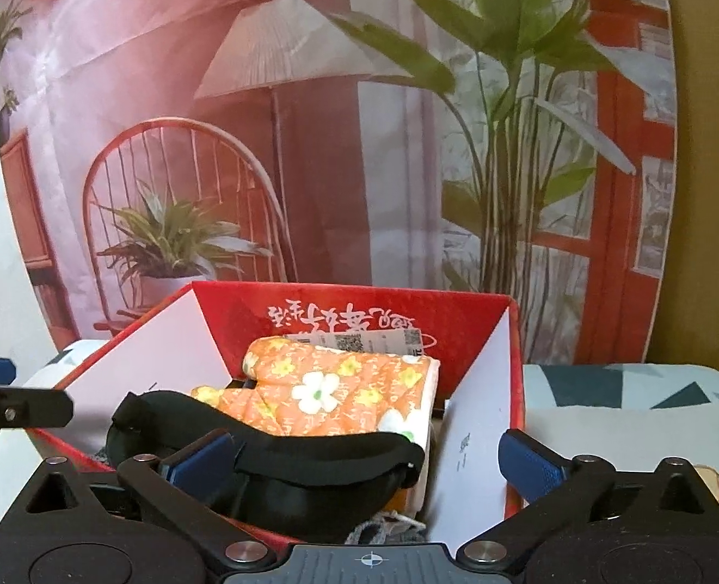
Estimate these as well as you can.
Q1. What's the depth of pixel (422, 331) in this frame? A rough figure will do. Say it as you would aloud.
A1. Thirty-one centimetres

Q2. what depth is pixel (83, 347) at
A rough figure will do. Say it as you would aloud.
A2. Fifty-six centimetres

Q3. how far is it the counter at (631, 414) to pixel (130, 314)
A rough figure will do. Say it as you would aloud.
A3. Seventy-eight centimetres

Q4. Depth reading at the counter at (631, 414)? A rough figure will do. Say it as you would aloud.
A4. Thirty-two centimetres

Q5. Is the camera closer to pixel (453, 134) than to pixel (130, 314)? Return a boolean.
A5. True

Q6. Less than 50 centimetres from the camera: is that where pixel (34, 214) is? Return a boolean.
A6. False

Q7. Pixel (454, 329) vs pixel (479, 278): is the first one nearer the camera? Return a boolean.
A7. True

